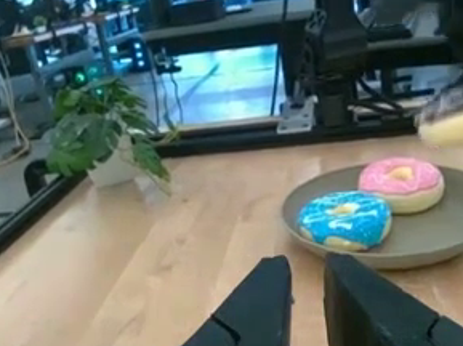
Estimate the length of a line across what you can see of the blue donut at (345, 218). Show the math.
True span ~ 8.0 cm
Edge pixels: (297, 221), (390, 221)
Apparent span = 390 - 297 = 93 px
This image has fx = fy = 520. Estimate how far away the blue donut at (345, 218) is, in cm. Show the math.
Depth = focal length * true span / apparent span = 520 * 8.0 / 93 = 44.7 cm
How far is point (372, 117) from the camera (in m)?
0.767
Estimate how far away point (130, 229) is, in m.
0.563
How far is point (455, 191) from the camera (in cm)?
49.7
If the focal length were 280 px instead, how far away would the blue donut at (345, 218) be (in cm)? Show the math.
Depth = focal length * true span / apparent span = 280 * 8.0 / 93 = 24.1 cm
